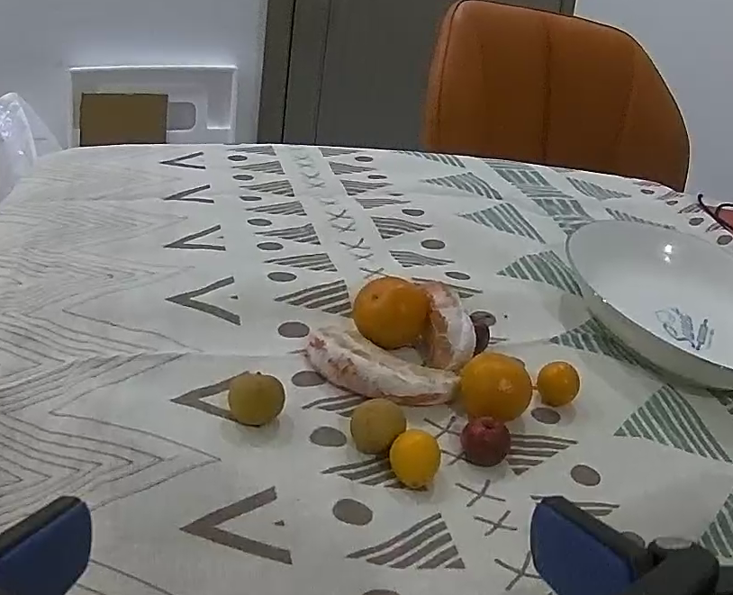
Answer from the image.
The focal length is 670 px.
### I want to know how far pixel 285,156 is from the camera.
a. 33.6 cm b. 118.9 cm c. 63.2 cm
c

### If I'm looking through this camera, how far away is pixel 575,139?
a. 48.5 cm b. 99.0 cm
b

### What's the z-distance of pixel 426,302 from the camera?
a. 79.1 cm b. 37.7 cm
b

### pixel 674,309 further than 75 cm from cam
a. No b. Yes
a

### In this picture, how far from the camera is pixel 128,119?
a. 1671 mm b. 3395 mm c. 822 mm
a

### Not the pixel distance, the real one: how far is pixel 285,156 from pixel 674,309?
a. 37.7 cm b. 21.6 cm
a

